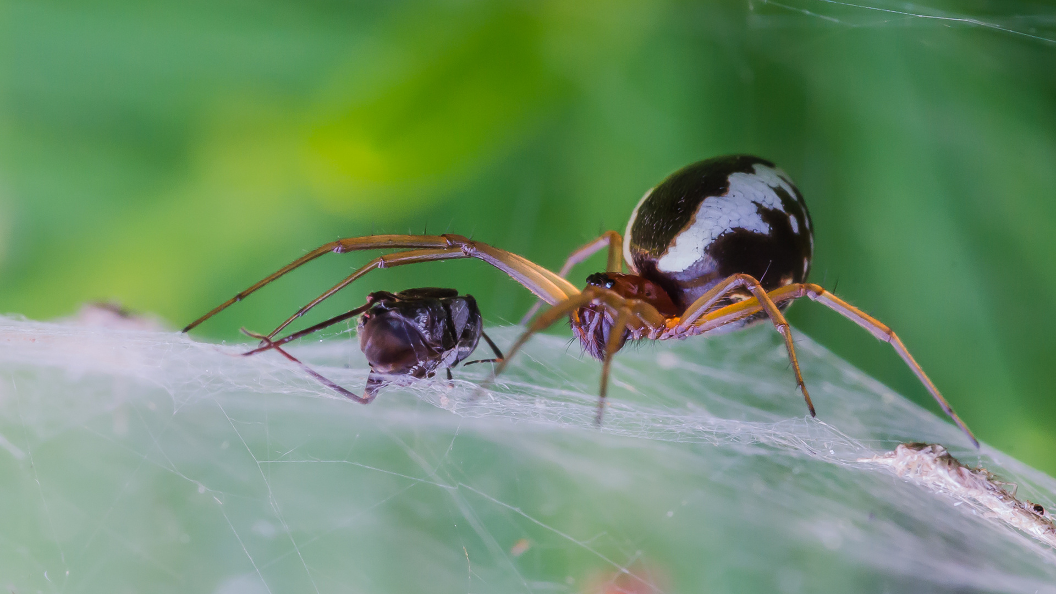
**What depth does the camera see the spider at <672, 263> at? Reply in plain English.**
Relative to the camera, the spider at <672, 263> sits at a depth of 14mm.

